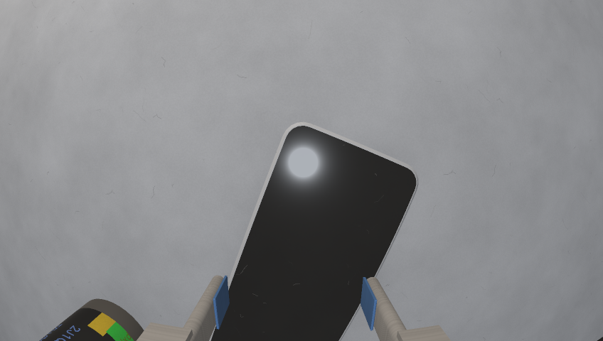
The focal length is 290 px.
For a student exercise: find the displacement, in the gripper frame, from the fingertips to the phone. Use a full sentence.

The three-part move needed to put the fingertips on the phone is 1.1 cm to the right, 2.7 cm up and 0.9 cm forward.

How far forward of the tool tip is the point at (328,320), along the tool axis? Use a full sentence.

Measured along the approach axis, the fingertips are short of the point at (328,320) by 0.9 cm.

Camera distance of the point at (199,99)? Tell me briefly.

The camera depth at the point at (199,99) is 15.1 cm.

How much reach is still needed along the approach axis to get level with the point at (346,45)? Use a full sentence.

In the gripper's forward direction, the gap from the tips to the point at (346,45) measures 1.7 cm.

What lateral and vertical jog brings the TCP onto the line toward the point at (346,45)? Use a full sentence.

To point right at the point at (346,45), I need to shift 2.8 cm to the right and 13.0 cm up.

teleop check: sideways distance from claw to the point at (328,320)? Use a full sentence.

Measured left/right from the fingertips, the point at (328,320) sits 1.9 cm to the right.

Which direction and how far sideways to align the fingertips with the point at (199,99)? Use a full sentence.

The sideways correction needed to align the end effector with the point at (199,99) is 5.2 cm to the left.

